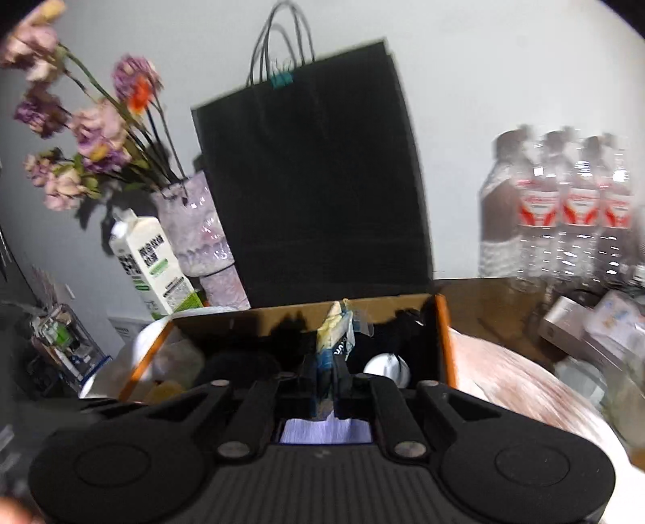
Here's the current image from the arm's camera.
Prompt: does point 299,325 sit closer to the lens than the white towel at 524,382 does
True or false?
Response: false

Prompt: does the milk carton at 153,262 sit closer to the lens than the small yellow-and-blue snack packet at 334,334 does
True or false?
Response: false

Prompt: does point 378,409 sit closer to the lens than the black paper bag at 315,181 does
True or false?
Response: true

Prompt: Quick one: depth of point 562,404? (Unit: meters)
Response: 0.168 meters

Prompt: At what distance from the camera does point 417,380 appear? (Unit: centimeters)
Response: 23.9 centimeters

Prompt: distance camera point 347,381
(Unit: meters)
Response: 0.101 meters

